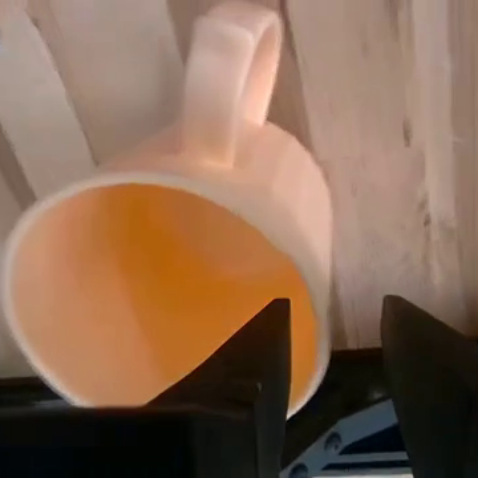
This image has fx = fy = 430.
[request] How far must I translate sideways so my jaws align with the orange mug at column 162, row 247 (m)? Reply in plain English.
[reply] Measured left/right from the fingertips, the orange mug at column 162, row 247 sits 0.07 m to the left.
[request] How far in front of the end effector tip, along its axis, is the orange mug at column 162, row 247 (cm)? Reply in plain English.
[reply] In the pointing direction, the distance still to close between the jaws and the orange mug at column 162, row 247 is 7 cm.
